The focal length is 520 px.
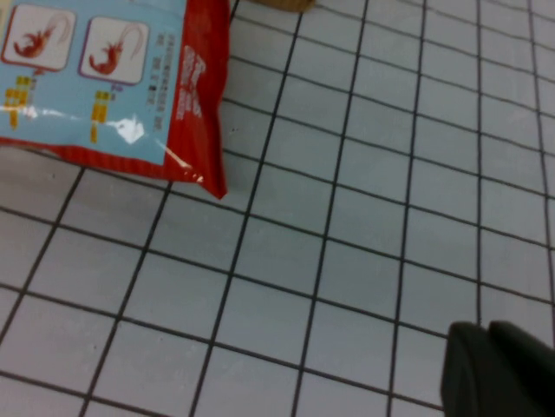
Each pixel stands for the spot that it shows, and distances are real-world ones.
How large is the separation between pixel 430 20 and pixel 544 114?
114 millimetres

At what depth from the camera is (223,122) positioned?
1.086 feet

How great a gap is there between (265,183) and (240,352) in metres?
0.102

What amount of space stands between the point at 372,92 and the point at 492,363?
29.9 cm

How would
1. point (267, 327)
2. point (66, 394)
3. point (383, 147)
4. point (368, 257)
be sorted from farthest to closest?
point (383, 147), point (368, 257), point (267, 327), point (66, 394)

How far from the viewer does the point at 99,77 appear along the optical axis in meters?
0.258

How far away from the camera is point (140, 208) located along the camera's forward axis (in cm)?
29.2

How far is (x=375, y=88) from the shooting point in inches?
14.71

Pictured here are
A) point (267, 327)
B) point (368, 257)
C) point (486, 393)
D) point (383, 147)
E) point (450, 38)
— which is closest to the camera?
point (486, 393)

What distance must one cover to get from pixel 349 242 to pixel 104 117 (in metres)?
0.151

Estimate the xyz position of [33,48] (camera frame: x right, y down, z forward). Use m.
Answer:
(-0.117, -0.083, 0.256)

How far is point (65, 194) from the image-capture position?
28.7 centimetres

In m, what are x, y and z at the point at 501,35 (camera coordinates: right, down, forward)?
(0.184, -0.150, 0.432)

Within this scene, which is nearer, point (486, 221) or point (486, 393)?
point (486, 393)

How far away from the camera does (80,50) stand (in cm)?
25.9

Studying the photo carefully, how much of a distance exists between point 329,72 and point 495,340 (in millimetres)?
295

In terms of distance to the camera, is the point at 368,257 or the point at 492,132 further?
the point at 492,132

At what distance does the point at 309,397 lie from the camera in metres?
0.263

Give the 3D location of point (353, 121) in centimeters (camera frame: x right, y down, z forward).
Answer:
(5.2, -6.7, 35.4)

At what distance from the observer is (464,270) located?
0.316 metres

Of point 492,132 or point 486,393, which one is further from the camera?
point 492,132

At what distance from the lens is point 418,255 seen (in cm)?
31.4

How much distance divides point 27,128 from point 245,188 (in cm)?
11.9
